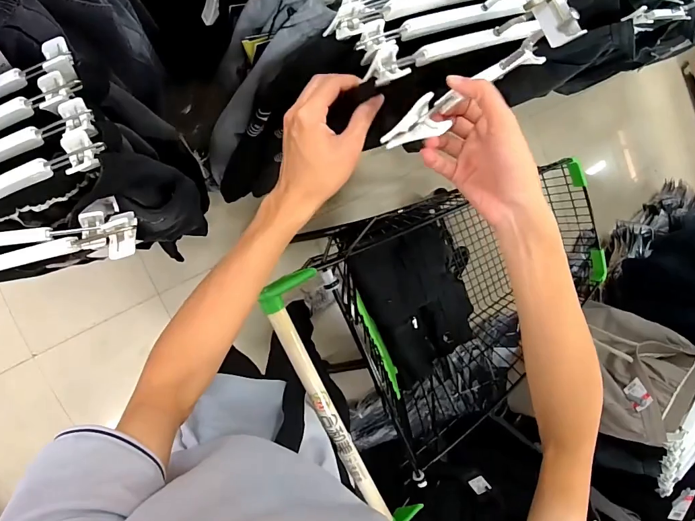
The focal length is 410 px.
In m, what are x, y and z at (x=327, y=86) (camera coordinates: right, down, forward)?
(-0.017, -0.161, 0.359)

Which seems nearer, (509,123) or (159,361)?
(509,123)

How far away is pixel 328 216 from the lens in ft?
4.985

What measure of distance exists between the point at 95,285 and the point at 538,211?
1.458 metres

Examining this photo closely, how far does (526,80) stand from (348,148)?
0.620m

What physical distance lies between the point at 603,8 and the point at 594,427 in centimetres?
67.5

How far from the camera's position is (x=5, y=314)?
107.8 centimetres

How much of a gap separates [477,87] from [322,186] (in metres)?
0.166

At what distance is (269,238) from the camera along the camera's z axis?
1.249ft

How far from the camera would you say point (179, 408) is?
35.8 centimetres

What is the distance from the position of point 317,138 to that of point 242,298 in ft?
0.543

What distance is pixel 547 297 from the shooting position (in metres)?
0.323

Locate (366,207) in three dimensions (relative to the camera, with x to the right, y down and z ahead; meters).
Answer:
(0.074, -0.204, 1.599)

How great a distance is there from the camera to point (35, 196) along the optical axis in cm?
30.7

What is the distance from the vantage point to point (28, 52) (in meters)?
0.246

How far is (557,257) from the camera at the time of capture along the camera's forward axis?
315mm

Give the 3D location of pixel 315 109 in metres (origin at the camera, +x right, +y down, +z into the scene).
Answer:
(-0.027, -0.136, 0.356)

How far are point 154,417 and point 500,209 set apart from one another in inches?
13.48

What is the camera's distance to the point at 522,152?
0.295m
